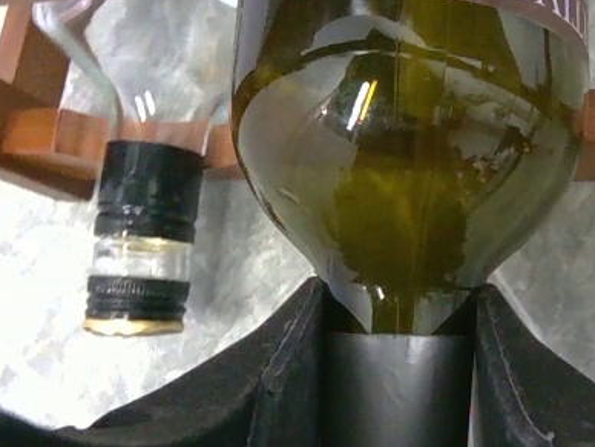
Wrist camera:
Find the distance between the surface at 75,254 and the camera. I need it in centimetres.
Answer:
27.4
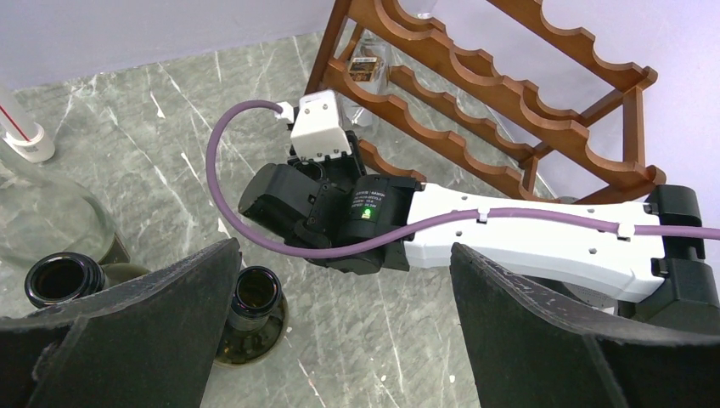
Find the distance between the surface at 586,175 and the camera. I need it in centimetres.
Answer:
73.1
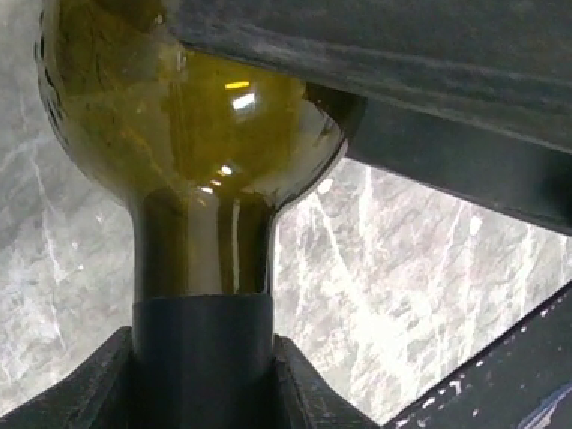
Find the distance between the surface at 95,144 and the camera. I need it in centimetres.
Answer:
12.3
